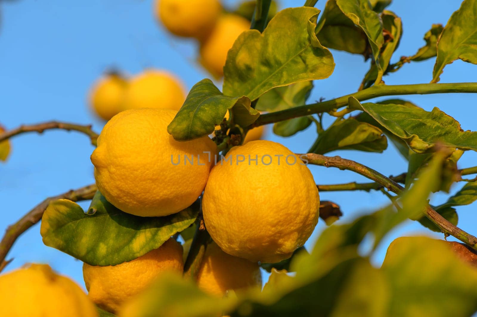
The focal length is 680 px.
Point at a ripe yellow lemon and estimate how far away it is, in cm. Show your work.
Location: (149, 163)
Edges: (97, 145), (204, 184)
Span in pixels = sqrt((204 - 97)**2 + (184 - 145)**2) = 114 px
Physical span ~ 6.4 cm
Distance from the camera = focal length * physical span / span in pixels = 680 * 6.4 / 114 = 38.2 cm
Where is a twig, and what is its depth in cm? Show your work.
Location: (196, 249)
Edges: (190, 277), (201, 212)
Span in pixels = sqrt((201 - 190)**2 + (277 - 212)**2) = 66 px
Physical span ~ 4.2 cm
Distance from the camera = focal length * physical span / span in pixels = 680 * 4.2 / 66 = 43.3 cm
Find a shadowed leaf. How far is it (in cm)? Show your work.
Location: (108, 231)
Edges: (40, 231), (194, 220)
Span in pixels = sqrt((194 - 40)**2 + (231 - 220)**2) = 154 px
Physical span ~ 9.2 cm
Distance from the camera = focal length * physical span / span in pixels = 680 * 9.2 / 154 = 40.6 cm
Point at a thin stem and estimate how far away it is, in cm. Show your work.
Location: (359, 185)
Edges: (319, 190), (405, 178)
Span in pixels = sqrt((405 - 319)**2 + (190 - 178)**2) = 87 px
Physical span ~ 6.0 cm
Distance from the camera = focal length * physical span / span in pixels = 680 * 6.0 / 87 = 46.9 cm
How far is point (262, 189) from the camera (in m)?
0.37
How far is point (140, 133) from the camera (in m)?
0.38
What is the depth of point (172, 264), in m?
0.42
